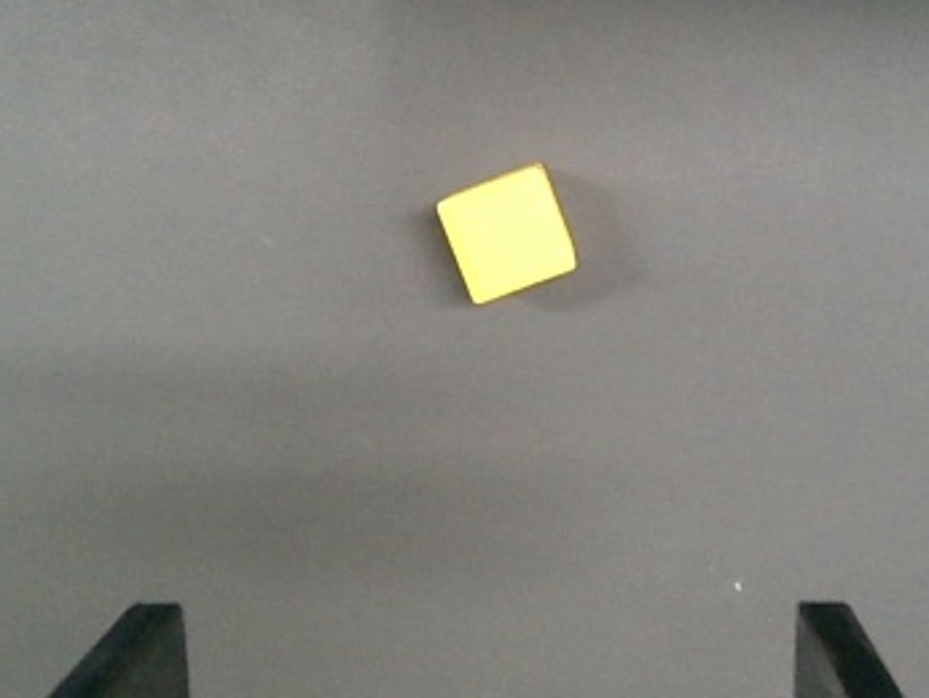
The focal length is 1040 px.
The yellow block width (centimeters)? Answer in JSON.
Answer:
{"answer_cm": 5.1}
